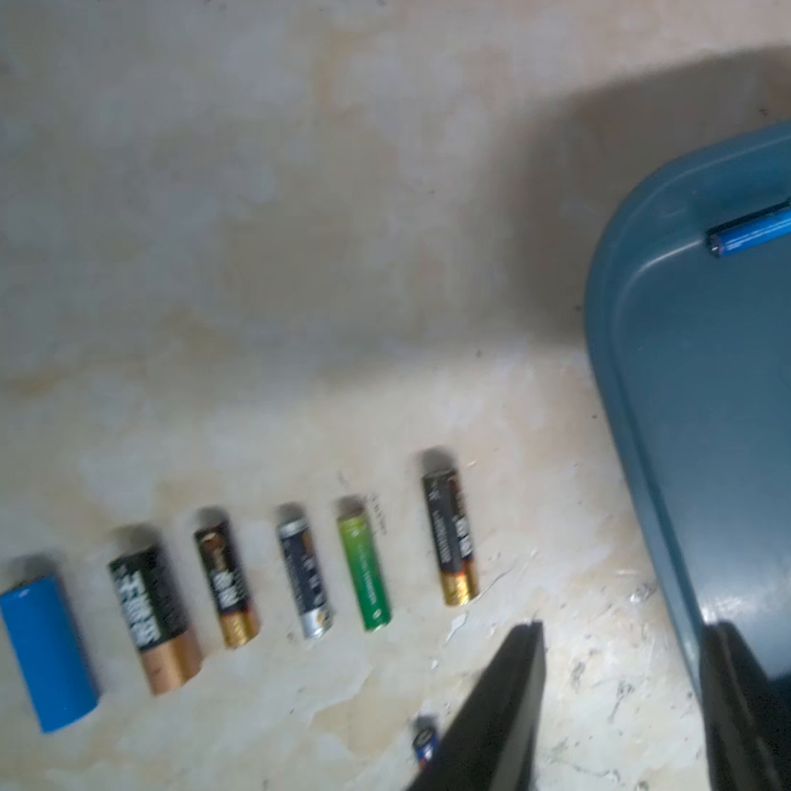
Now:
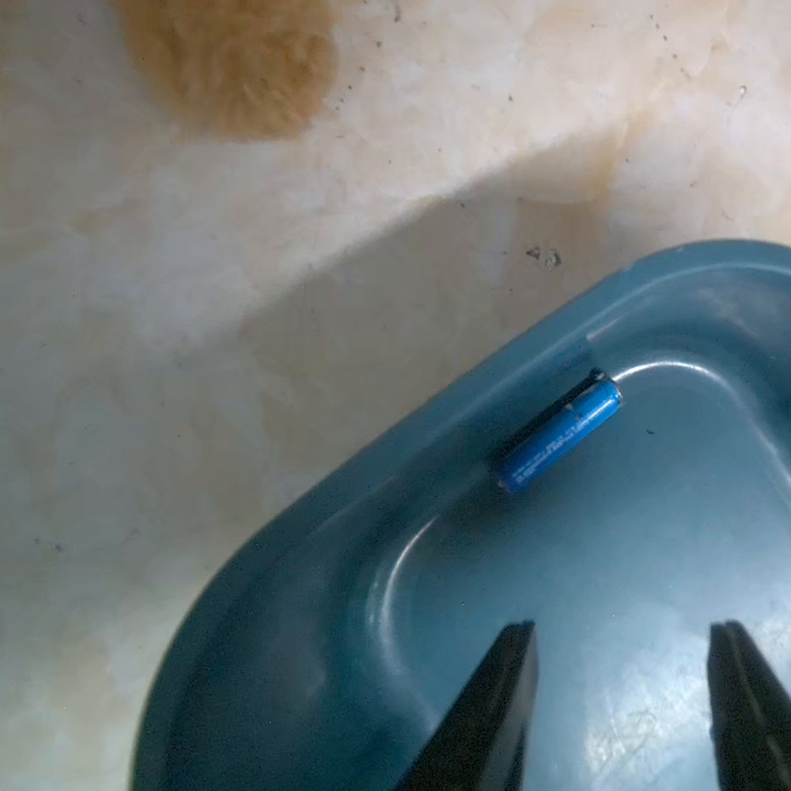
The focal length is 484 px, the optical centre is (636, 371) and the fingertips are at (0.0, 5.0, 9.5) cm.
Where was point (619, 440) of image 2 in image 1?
[790, 254]
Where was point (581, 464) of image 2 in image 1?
[761, 262]
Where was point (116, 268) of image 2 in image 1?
[509, 24]
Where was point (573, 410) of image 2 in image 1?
[773, 216]
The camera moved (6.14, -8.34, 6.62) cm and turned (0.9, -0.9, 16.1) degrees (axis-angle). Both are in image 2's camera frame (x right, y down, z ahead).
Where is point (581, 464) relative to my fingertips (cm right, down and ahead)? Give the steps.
Same point in image 1: (761, 262)
Lens distortion: small
Without the rotation = (761, 262) rotated by (-0.9, 0.9, -16.1) degrees = (734, 238)
Disparity in y = 238 - 464 = -226 px
Pixels from centre = 238 - 371 = -133 px
Depth = (focal length · move down - pixels from centre · move ahead) / disparity = (484 · (-8.34) - (-133) · 6.62) / (-226) = (-4036.56 - (-880.46)) / (-226) = -3156.1 / (-226) = 14.0 cm
Right of the camera ≈ -1.6 cm
Down from the camera ≈ 2.5 cm
From the fingertips = (right, down, depth) - fingertips = (-1.6, 2.5, 14.0) - (0.0, 5.0, 9.5) = (-1.6, -2.5, 4.5) cm
Would the fingertips close on that exact spot? no
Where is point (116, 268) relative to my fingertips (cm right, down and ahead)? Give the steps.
Same point in image 1: (509, 24)
Lens distortion: small
Without the rotation = (509, 24) rotated by (-0.9, 0.9, -16.1) degrees = (430, 84)
Disparity in x = 430 - 116 = 314 px
Pixels from centre = 430 - 636 = -206 px
Depth = (focal length · move right - pixels from centre · move ahead) / disparity = (484 · 6.14 - (-206) · 6.62) / 314 = (2971.76 - (-1363.72)) / 314 = 4335.48 / 314 = 13.8 cm
Right of the camera ≈ -14.9 cm
Down from the camera ≈ -2.8 cm
From the fingertips = (right, down, depth) - fingertips = (-14.9, -2.8, 13.8) - (0.0, 5.0, 9.5) = (-14.9, -7.8, 4.3) cm
Would the fingertips close on that exact spot? no
